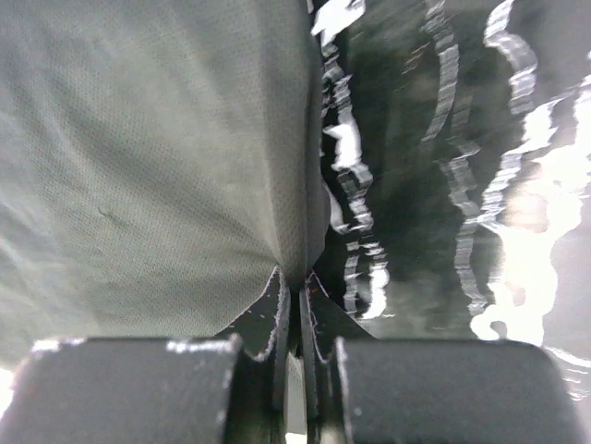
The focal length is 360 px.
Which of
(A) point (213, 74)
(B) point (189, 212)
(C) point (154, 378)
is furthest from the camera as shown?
(B) point (189, 212)

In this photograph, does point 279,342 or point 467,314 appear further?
point 467,314

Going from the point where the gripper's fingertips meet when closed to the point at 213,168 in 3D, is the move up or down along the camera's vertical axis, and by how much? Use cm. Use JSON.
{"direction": "up", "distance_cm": 4.2}

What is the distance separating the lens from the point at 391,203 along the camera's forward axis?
130 millimetres

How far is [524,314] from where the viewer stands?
0.426 ft

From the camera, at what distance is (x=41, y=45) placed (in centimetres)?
15.0

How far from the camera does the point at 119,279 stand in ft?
0.63

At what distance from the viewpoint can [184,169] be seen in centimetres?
15.3

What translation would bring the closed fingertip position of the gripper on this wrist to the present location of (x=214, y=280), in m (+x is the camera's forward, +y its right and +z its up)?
(0.022, -0.038, -0.006)

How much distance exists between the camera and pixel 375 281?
0.15 meters

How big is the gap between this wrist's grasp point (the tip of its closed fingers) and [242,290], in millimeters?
31

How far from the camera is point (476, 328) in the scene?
13.9 centimetres

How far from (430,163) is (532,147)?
0.095ft

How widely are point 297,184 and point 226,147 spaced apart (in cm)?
3.7

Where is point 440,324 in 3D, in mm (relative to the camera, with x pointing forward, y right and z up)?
(144, 57, -39)

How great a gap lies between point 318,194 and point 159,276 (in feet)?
0.34

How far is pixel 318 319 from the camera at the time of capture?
0.09 metres

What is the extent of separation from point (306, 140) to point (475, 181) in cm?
5.6

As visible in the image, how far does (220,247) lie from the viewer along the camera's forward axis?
161 millimetres

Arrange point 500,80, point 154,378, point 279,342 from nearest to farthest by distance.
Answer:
point 154,378, point 279,342, point 500,80

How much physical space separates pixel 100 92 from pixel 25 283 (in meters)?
0.14

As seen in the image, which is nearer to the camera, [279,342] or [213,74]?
[279,342]

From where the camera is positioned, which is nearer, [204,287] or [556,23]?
[556,23]

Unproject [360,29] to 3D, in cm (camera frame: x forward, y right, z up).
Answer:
(11.0, 1.9, 6.0)

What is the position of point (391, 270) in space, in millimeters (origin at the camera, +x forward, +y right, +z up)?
(142, 36, -17)

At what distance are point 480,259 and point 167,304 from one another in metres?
0.15

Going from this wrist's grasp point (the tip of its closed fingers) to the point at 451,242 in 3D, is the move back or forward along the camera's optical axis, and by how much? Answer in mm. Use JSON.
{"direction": "back", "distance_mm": 21}
